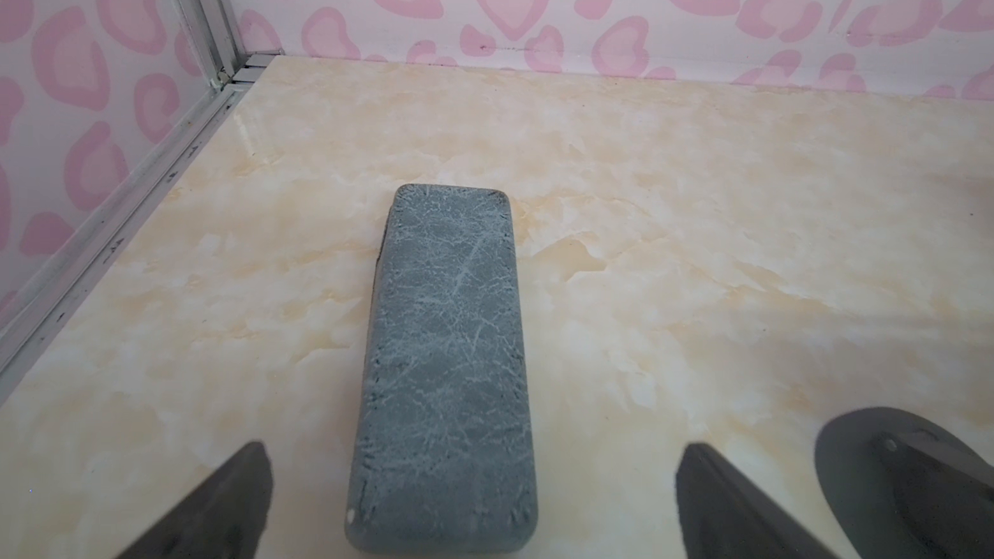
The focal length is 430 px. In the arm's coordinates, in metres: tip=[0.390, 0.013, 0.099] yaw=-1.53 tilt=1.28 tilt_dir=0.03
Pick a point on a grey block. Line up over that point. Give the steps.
Grey block: pixel (444, 457)
Going straight down, the gripper lands at: (460, 546)
Error right in the picture ≈ -0.006 m
Error up in the picture ≈ 0.024 m
Picture right, in the arm's axes = (cos(yaw), sin(yaw)) = (cos(-1.53), sin(-1.53)) = (0.041, -0.999)
Picture up, in the arm's axes = (-sin(yaw), cos(yaw)) = (0.999, 0.041)
Move = error right · picture right + error up · picture up = -0.006 · (0.041, -0.999) + 0.024 · (0.999, 0.041) = (0.024, 0.007) m
Goal = tip + move = (0.390, 0.013) + (0.024, 0.007) = (0.414, 0.020) m
Length of the move = √(0.024² + 0.007²) = 0.025 m
Already lined up (within 0.02 m)? 0.025 ≥ 0.02, so no
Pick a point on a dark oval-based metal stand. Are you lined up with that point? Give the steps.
Dark oval-based metal stand: pixel (843, 455)
Going straight down, the gripper lands at: (460, 546)
Error right in the picture ≈ 0.168 m
Error up in the picture ≈ 0.036 m
Picture right, in the arm's axes = (cos(yaw), sin(yaw)) = (cos(-1.53), sin(-1.53)) = (0.041, -0.999)
Picture up, in the arm's axes = (-sin(yaw), cos(yaw)) = (0.999, 0.041)
Move = error right · picture right + error up · picture up = 0.168 · (0.041, -0.999) + 0.036 · (0.999, 0.041) = (0.043, -0.166) m
Goal = tip + move = (0.390, 0.013) + (0.043, -0.166) = (0.433, -0.153) m
Length of the move = √(0.043² + (-0.166)²) = 0.171 m
Lined up (within 0.02 m)? 0.171 ≥ 0.02, so no
